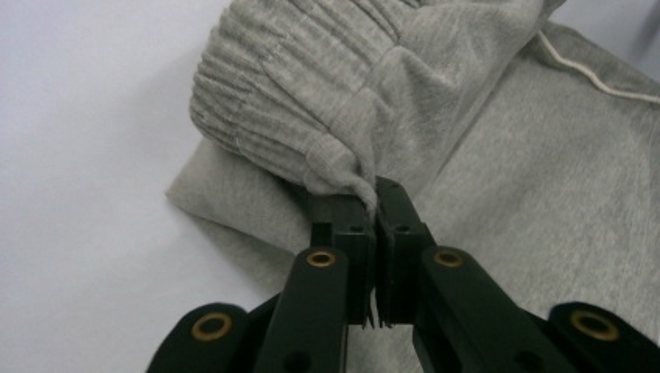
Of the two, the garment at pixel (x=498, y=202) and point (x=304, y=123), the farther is the garment at pixel (x=498, y=202).
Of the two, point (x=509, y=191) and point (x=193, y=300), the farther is point (x=509, y=191).
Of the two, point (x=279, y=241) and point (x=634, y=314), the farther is point (x=634, y=314).
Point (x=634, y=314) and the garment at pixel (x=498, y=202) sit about 2.8 in from each other.
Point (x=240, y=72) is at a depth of 3.7 in.
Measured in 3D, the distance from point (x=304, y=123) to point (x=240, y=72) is 0.9 in.
